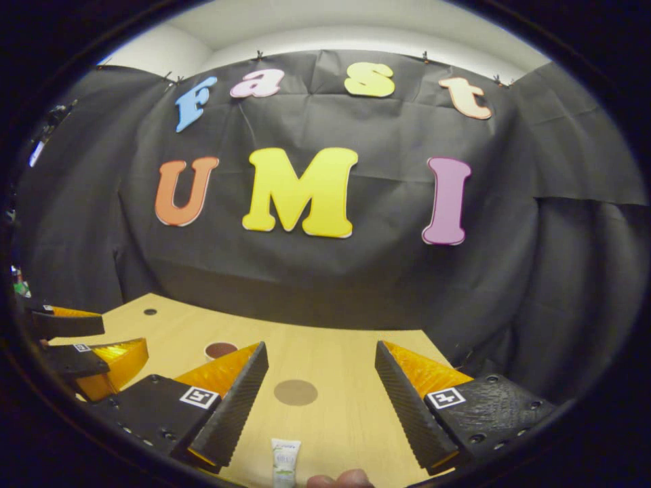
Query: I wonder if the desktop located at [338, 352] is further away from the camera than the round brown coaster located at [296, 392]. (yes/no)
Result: Yes.
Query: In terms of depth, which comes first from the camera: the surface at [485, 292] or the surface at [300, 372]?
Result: The surface at [300, 372].
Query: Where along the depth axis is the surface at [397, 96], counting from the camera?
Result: About 60.2 centimetres.
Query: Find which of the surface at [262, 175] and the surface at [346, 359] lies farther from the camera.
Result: The surface at [262, 175].
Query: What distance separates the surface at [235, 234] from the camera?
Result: About 64.7 centimetres.
